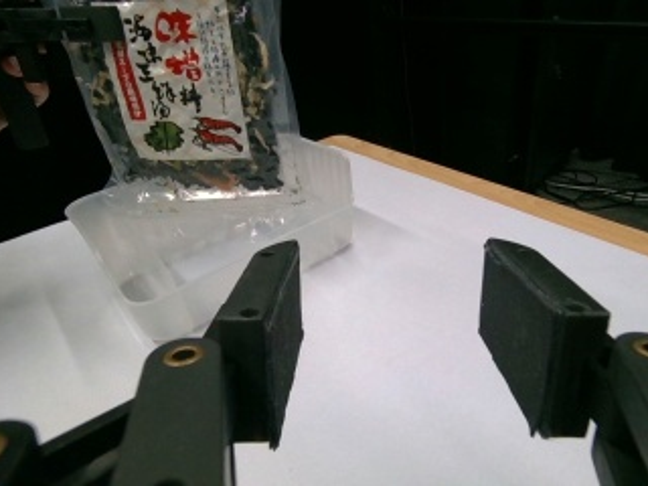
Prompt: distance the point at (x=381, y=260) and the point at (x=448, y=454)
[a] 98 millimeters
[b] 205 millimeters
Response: b

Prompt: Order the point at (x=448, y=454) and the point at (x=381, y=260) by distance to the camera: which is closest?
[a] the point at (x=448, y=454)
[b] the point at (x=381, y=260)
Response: a

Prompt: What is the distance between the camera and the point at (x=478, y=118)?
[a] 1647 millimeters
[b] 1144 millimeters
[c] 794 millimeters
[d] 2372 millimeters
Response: a

